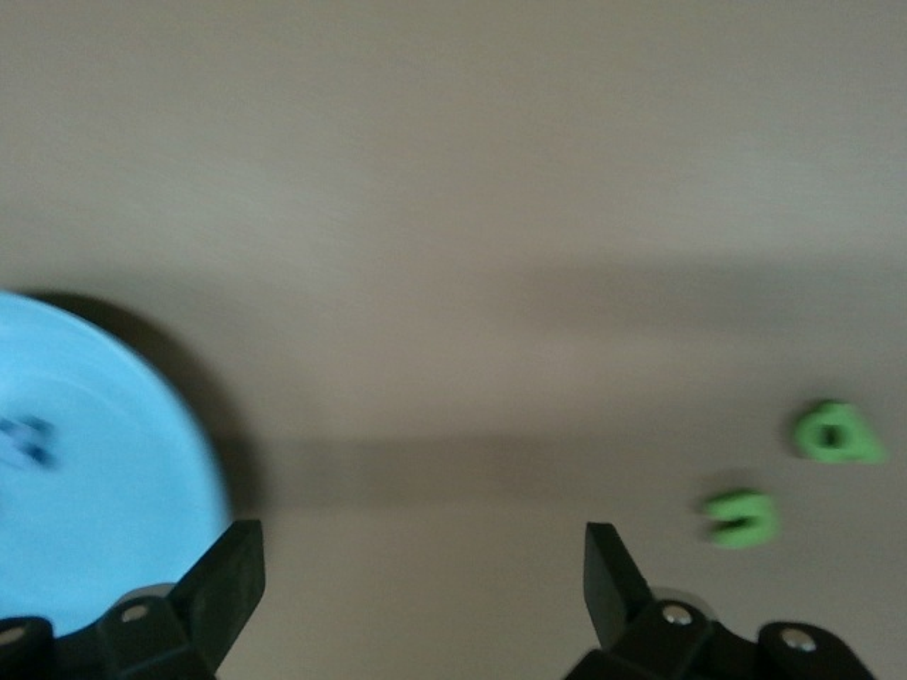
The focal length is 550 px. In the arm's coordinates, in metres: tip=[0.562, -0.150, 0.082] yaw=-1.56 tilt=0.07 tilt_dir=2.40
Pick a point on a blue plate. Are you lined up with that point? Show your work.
Blue plate: at (115, 496)
Spot straight below the gripper: (444, 455)
Gap right in the picture ≈ -0.156 m
Gap up in the picture ≈ -0.018 m
Picture right, in the arm's axes = (cos(yaw), sin(yaw)) = (cos(-1.56), sin(-1.56)) = (0.011, -1.000)
Picture up, in the arm's axes = (-sin(yaw), cos(yaw)) = (1.000, 0.011)
Move = gap right · picture right + gap up · picture up = -0.156 · (0.011, -1.000) + (-0.018) · (1.000, 0.011) = (-0.020, 0.156) m
Target = tip + move = (0.562, -0.150) + (-0.020, 0.156) = (0.542, 0.006) m
Length of the move = √((-0.020)² + 0.156²) = 0.157 m
Lined up (within 0.02 m)? 0.157 ≥ 0.02, so no
